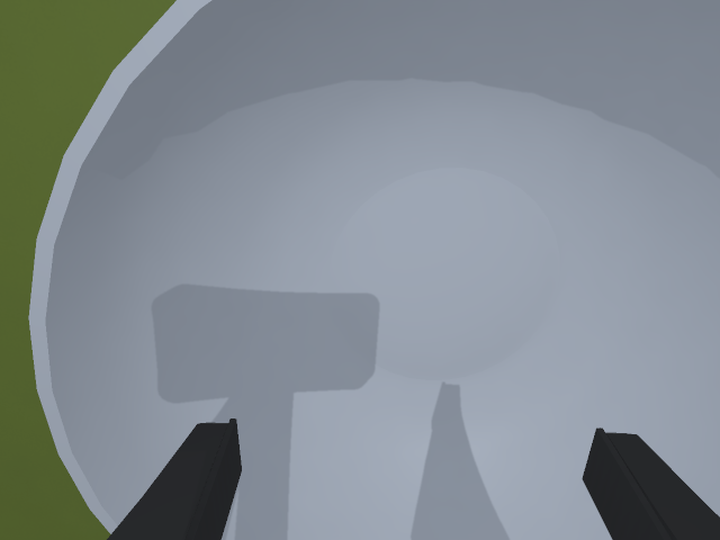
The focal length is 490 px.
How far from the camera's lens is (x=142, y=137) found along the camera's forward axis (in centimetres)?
9.3

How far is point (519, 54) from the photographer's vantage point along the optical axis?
0.119 m

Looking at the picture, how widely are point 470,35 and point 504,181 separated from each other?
49 mm

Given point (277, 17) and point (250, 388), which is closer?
point (277, 17)

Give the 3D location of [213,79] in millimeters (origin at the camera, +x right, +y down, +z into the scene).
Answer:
(-29, -37, 96)

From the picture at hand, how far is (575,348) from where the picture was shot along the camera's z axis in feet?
0.559

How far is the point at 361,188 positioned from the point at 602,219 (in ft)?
0.249

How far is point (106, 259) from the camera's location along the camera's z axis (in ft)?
0.344

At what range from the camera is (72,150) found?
80 millimetres

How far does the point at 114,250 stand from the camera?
0.106 metres

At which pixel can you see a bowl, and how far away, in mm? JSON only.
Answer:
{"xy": [392, 261], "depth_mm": 159}

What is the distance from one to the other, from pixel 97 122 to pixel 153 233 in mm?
40

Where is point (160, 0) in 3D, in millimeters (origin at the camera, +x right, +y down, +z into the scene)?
(-54, -73, 131)

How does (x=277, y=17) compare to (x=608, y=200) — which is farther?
(x=608, y=200)

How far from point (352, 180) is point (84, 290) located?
0.254 ft

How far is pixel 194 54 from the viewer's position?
0.084 metres

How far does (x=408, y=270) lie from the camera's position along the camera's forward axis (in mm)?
160
